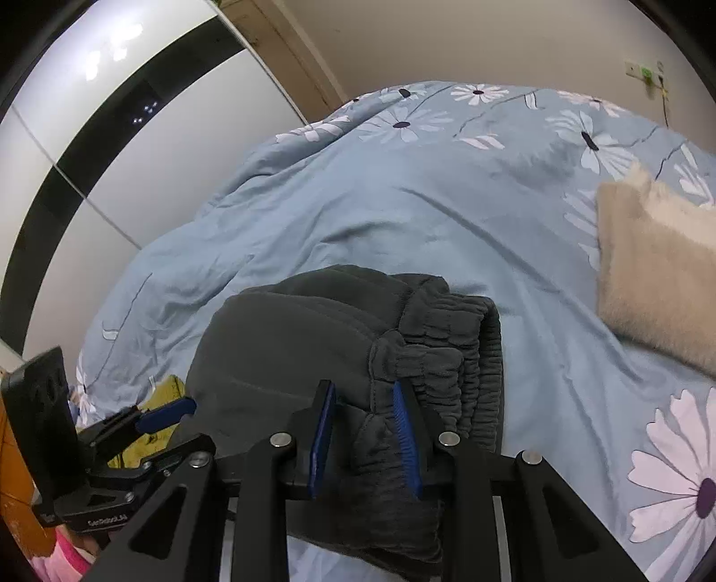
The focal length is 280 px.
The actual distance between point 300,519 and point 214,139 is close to 140cm.
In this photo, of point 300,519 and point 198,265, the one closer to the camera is point 300,519.
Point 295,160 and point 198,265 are 39cm apart.
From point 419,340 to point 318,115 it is 319cm.
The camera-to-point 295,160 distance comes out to 63cm.
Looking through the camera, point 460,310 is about 12cm away.
